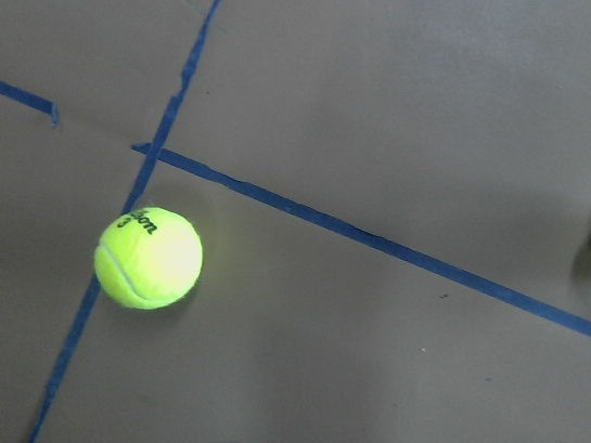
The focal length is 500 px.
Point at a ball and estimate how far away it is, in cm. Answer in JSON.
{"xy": [148, 256], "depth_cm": 31.5}
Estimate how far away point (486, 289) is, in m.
0.363
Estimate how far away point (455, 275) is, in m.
0.365
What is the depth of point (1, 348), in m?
0.380
